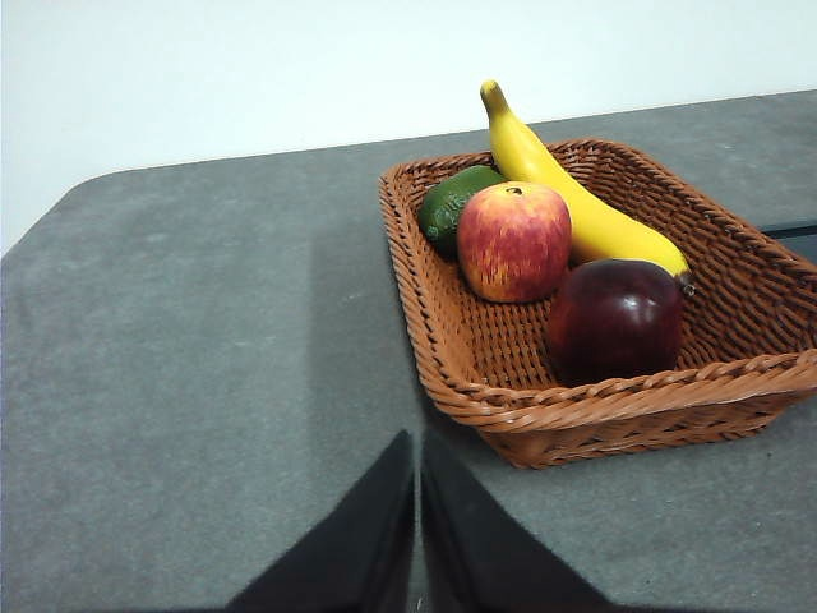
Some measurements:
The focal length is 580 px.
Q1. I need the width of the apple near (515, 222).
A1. The apple near (515, 222): about 66 mm.

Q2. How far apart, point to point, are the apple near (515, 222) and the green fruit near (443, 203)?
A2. Roughly 78 mm.

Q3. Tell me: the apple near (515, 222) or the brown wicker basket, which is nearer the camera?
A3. Should be the brown wicker basket.

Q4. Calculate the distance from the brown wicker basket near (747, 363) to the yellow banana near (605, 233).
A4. About 149 mm apart.

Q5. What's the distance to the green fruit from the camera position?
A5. Estimated at 390 mm.

